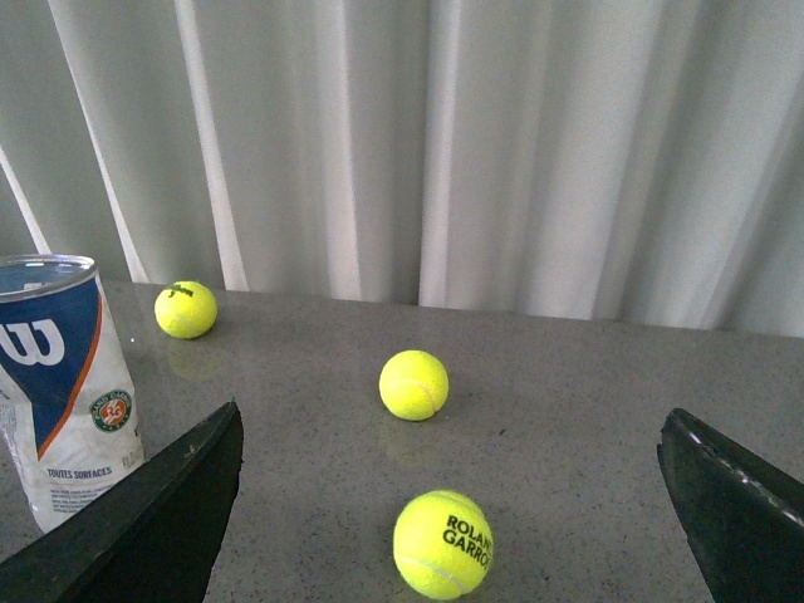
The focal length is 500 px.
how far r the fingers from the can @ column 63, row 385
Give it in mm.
281mm
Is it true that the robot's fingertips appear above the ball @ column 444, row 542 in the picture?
yes
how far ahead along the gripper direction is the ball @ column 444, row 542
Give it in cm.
11.6cm
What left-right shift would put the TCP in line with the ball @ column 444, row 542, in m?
right 0.017m
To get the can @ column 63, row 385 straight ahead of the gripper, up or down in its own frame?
down
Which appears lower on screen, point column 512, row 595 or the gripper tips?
point column 512, row 595
